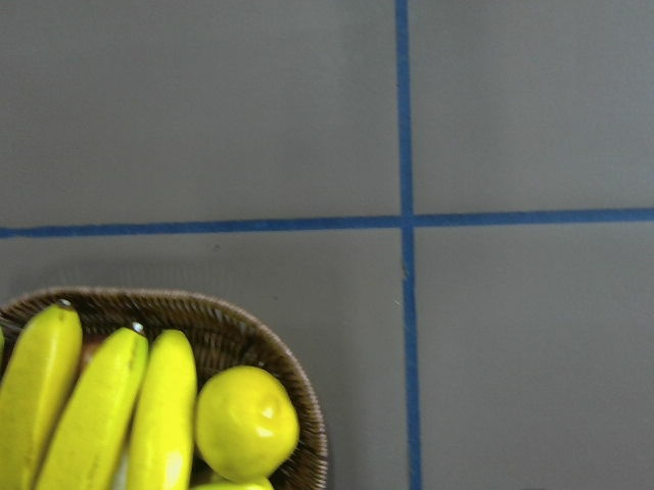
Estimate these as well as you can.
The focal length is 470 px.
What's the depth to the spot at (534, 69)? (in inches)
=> 14.6
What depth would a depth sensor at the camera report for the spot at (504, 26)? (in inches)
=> 14.7
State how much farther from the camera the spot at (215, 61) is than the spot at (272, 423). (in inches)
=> 3.1
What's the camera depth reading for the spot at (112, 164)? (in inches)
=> 16.2
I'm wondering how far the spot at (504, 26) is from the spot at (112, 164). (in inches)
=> 13.6
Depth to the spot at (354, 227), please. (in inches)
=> 15.2
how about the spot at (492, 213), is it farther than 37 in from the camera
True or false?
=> False
